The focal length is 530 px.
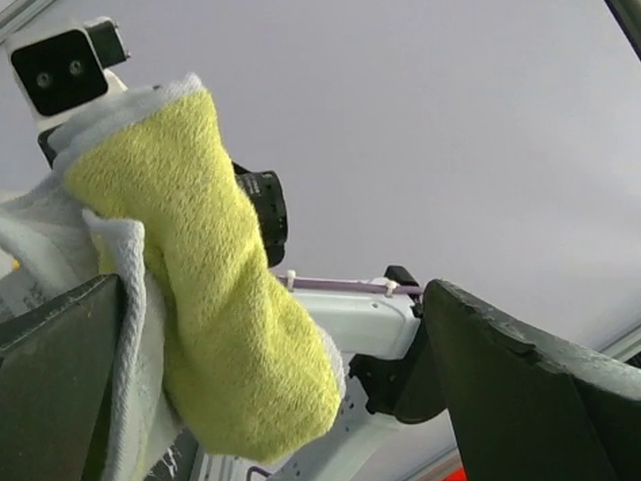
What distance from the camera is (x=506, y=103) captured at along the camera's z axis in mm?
861

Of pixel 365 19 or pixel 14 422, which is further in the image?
pixel 365 19

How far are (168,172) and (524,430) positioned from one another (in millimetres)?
120

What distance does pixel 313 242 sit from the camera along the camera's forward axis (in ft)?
2.862

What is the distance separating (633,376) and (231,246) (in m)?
0.116

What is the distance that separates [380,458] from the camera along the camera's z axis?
3.003 feet

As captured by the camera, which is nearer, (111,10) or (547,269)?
(111,10)

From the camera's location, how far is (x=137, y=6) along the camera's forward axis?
79.2cm

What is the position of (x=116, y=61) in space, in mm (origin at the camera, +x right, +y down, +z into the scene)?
(-114, -101, 284)

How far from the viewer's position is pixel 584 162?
34.84 inches

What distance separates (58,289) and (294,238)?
0.723 meters

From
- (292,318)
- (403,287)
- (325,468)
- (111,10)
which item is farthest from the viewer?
(111,10)

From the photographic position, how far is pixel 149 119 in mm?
163

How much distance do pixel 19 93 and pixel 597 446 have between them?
0.931m

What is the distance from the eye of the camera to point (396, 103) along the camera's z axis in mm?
849

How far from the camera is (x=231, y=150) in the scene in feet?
2.756

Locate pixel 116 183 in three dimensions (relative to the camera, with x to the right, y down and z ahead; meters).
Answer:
(-0.063, -0.018, 0.159)

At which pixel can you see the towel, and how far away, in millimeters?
[223,299], 171 millimeters
